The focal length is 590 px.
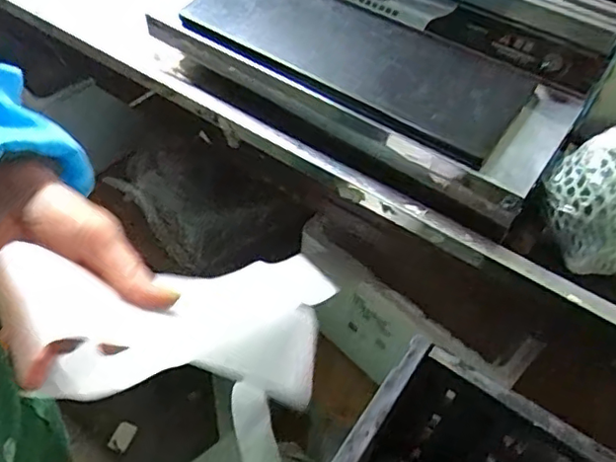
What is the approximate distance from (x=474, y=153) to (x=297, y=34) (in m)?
0.26

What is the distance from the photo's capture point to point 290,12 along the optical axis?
2.368ft

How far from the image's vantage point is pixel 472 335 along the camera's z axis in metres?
0.70

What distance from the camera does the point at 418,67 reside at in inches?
26.57

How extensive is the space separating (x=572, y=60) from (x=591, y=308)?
0.27m

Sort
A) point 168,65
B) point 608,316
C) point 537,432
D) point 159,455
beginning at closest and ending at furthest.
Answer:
1. point 537,432
2. point 608,316
3. point 168,65
4. point 159,455

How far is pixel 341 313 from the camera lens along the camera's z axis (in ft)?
2.79

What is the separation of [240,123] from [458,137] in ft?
0.83

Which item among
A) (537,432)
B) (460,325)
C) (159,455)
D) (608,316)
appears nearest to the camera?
(537,432)

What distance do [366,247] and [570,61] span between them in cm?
30.1

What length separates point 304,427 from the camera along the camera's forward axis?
1.22m

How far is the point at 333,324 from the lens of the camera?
888 millimetres

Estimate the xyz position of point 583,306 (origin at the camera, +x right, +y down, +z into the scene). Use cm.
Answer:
(25.4, 6.9, 57.4)

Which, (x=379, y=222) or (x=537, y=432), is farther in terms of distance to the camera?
(x=379, y=222)

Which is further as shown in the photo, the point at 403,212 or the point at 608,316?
the point at 403,212

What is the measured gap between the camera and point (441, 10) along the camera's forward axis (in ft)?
2.38

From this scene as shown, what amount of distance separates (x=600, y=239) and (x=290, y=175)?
0.33 m

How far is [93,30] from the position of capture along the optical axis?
2.925 ft

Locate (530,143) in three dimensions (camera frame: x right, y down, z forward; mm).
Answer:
(225, -90, 617)

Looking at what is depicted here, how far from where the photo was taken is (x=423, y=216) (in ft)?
2.04

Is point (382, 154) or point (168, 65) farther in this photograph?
point (168, 65)

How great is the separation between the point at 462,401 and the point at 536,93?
1.155ft

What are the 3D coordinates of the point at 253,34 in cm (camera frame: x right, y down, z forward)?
(-6.6, -23.6, 69.2)
